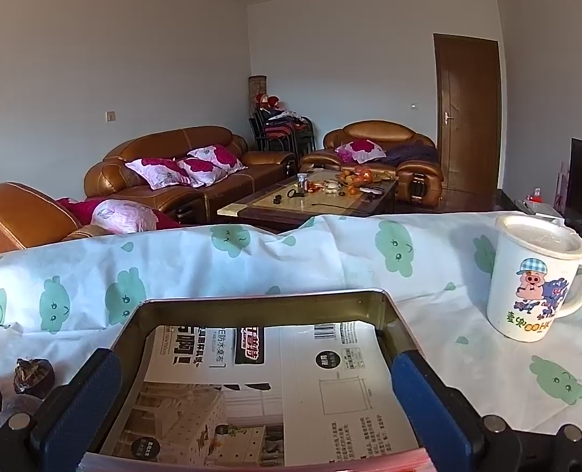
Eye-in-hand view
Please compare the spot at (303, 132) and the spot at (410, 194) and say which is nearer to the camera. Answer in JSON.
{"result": "spot at (410, 194)"}
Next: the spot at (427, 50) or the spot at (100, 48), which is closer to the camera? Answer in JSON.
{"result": "spot at (100, 48)"}
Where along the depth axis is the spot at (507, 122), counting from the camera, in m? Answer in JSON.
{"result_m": 3.45}
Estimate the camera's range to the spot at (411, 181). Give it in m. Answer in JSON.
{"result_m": 3.15}
